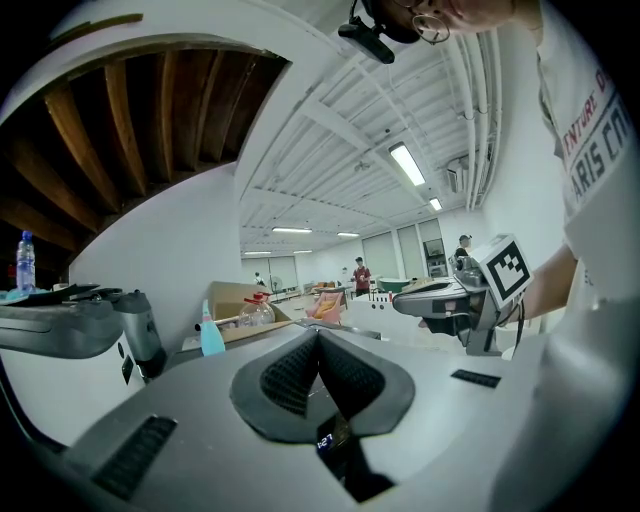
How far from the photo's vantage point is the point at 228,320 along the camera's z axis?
0.843 meters

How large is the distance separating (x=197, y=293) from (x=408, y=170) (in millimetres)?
2853

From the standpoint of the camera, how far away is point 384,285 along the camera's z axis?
5.094 meters

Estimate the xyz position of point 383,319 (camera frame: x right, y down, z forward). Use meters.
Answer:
(1.420, 1.348, 2.933)

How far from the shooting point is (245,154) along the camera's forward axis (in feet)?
4.262

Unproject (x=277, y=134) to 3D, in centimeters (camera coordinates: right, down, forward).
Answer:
(-35.7, -111.6, 114.5)

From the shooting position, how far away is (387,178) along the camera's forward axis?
8.138 ft

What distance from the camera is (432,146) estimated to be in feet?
5.240

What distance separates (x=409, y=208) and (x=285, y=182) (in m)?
3.710

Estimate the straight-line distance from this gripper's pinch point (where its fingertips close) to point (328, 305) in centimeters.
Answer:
322.1

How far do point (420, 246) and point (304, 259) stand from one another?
3987mm

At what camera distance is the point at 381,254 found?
4816 millimetres

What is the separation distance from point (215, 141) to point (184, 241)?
0.986 metres

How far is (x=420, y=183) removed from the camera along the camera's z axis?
6.636 feet

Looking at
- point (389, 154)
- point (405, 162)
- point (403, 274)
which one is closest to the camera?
point (405, 162)

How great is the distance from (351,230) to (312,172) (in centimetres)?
295.0

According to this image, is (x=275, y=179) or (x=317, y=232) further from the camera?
(x=317, y=232)

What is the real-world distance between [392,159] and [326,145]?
102.8 centimetres

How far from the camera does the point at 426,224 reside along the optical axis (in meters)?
4.207

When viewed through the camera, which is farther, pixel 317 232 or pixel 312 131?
pixel 317 232

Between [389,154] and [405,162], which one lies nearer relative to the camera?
[405,162]

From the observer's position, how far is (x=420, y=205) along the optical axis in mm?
3811

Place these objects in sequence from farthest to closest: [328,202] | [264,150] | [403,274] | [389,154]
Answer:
[403,274]
[328,202]
[389,154]
[264,150]

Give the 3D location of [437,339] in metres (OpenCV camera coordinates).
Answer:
(2.003, 1.384, 1.932)

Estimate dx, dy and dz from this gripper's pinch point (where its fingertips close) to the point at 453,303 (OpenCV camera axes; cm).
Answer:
(16.0, 0.5, 3.4)

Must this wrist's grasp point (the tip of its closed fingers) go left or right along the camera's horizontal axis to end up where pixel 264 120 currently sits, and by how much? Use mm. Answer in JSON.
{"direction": "left", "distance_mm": 438}

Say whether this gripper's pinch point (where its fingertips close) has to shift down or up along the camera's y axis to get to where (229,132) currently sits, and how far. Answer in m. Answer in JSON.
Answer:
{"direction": "up", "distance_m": 1.279}
